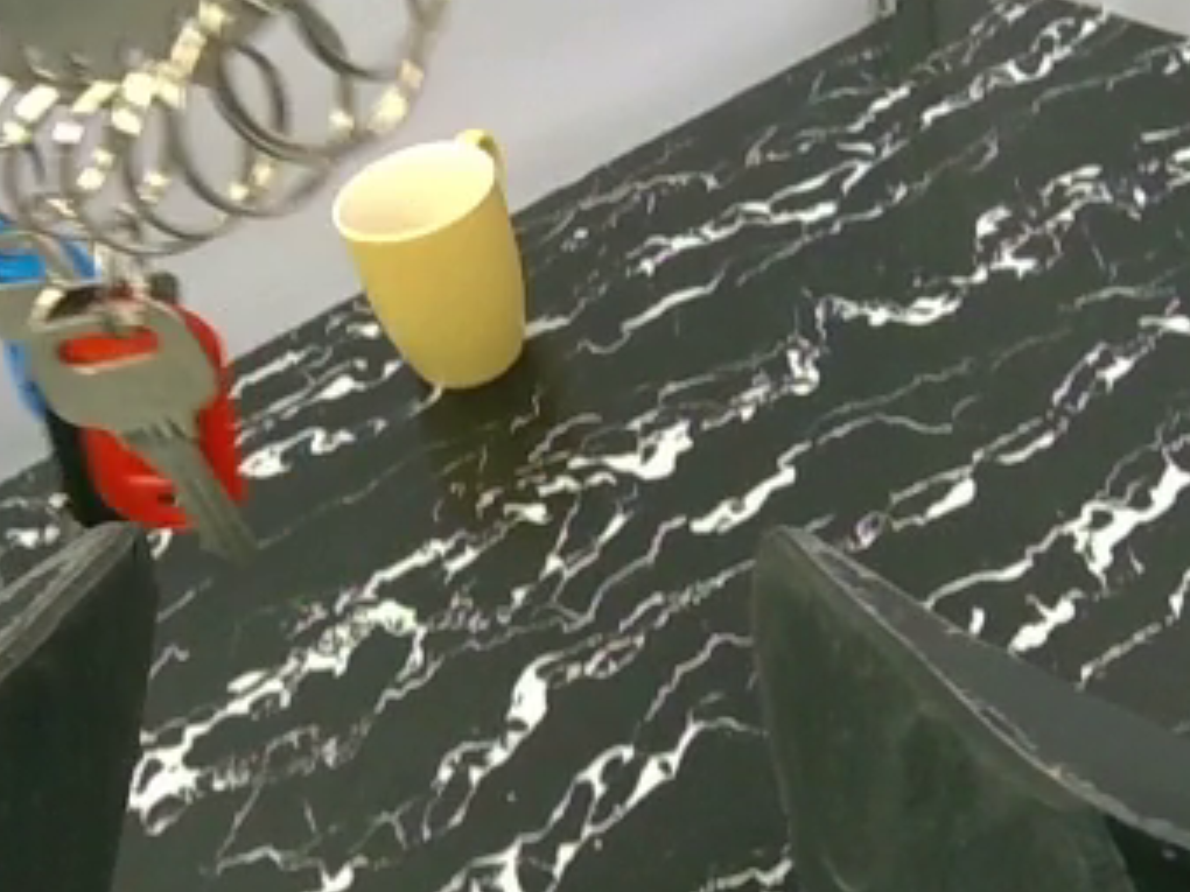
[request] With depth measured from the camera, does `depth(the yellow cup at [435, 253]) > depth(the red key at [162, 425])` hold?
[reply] yes
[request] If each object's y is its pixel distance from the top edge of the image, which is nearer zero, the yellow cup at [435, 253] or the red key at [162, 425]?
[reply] the yellow cup
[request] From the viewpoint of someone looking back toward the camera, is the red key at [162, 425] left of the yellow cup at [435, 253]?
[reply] no
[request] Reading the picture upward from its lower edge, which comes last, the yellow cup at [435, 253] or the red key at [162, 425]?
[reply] the yellow cup
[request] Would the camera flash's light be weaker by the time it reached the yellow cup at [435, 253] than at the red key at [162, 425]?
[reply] yes
